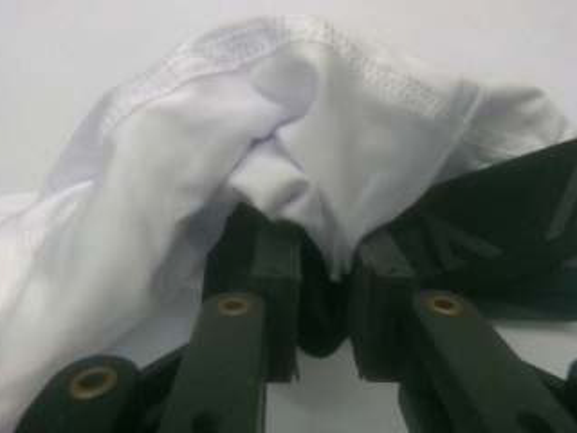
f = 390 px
Depth of the spot at (150, 148) from the viewer? In centimetres, please. Answer in a sentence.
The z-distance from the camera to the spot at (150, 148) is 9.5cm.
Check which of the spot at (192, 134) and the spot at (514, 325) is farther from the camera. Answer in a sentence.
Of the spot at (192, 134) and the spot at (514, 325), the camera is farther from the spot at (514, 325).
How far is the spot at (197, 354) from me, looking through this camera? In centimetres, please. Answer in a sentence.
As far as I can tell, the spot at (197, 354) is 6.0cm from the camera.
I'd like the distance from the camera to the spot at (27, 184). In centimetres, please. Answer in a sentence.
The spot at (27, 184) lies at roughly 16.4cm from the camera.
ok so the spot at (375, 352) and the spot at (538, 183), which one is further away from the camera in this shot
Answer in a sentence.
Between the spot at (375, 352) and the spot at (538, 183), the one lying at greater depth is the spot at (538, 183).
How long would a straight line from the spot at (538, 183) to the spot at (27, 184) be? In centimetres, please. Answer in a sentence.
The distance separating the spot at (538, 183) and the spot at (27, 184) is roughly 19.5cm.
What distance is there between the spot at (150, 148) and the spot at (375, 352)? In centimetres, please. Answer in a sentence.
The distance of the spot at (150, 148) from the spot at (375, 352) is about 7.0cm.
